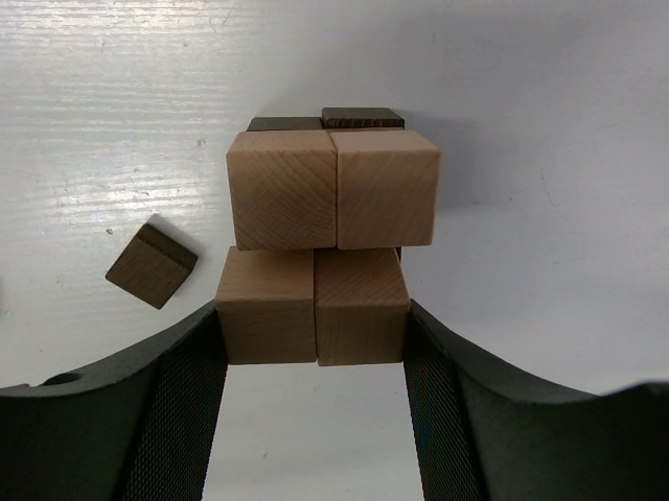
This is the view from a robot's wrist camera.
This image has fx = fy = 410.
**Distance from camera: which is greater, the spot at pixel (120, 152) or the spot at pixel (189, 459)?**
the spot at pixel (120, 152)

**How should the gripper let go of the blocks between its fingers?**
Open slowly, without bumping the stack

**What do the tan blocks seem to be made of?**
They seem to be made of wood, with visible grain.

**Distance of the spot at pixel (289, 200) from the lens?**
0.115 m

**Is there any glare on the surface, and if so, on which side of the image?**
Yes, on the left side

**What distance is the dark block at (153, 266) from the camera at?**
0.187 m

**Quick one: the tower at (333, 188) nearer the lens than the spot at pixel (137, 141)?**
yes

